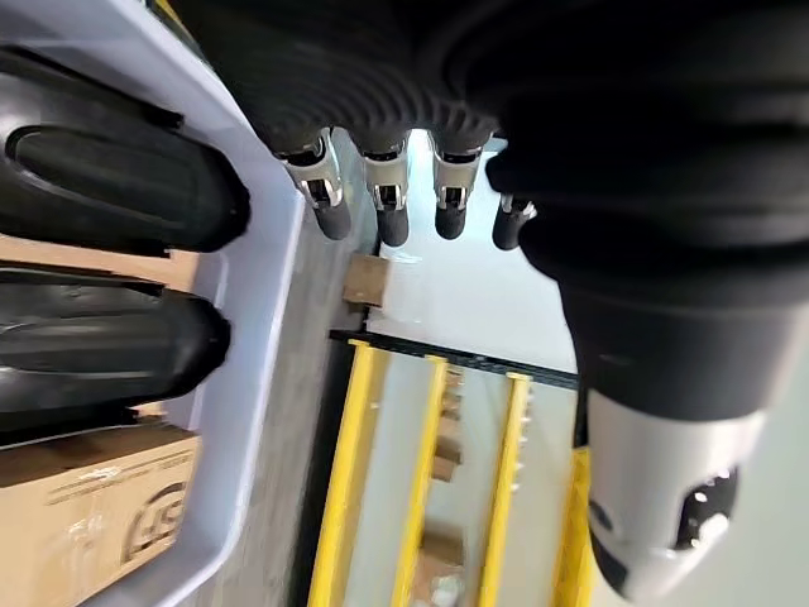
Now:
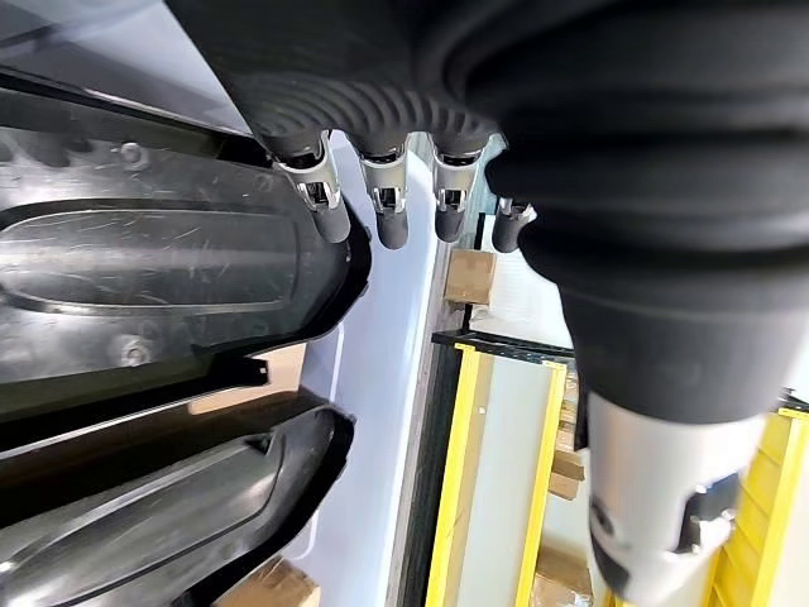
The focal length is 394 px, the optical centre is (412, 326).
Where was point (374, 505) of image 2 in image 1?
[228, 473]
